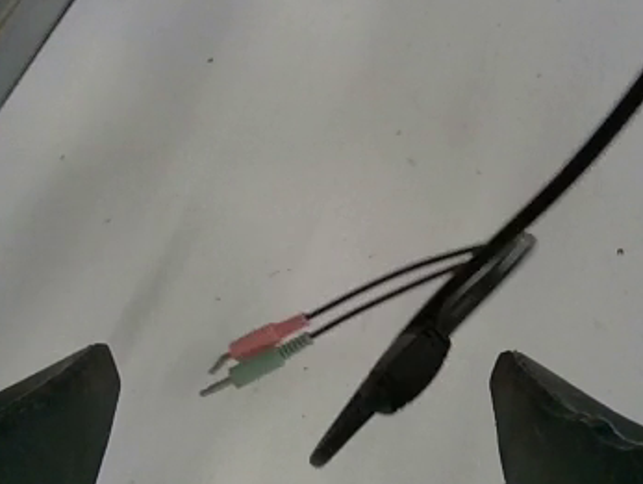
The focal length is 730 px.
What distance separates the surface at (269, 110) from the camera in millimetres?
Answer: About 410 millimetres from the camera.
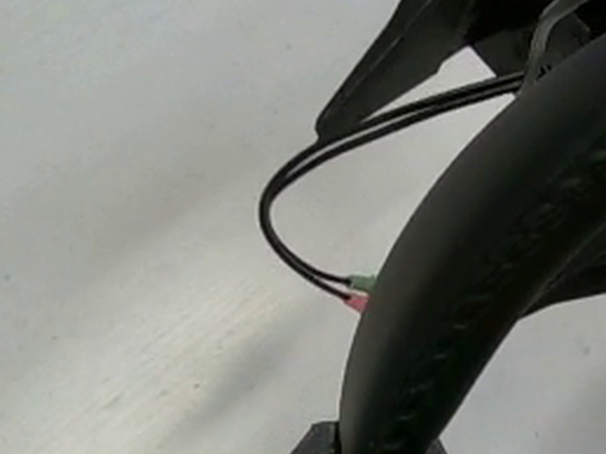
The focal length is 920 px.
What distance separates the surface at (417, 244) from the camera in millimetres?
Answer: About 110 millimetres from the camera.
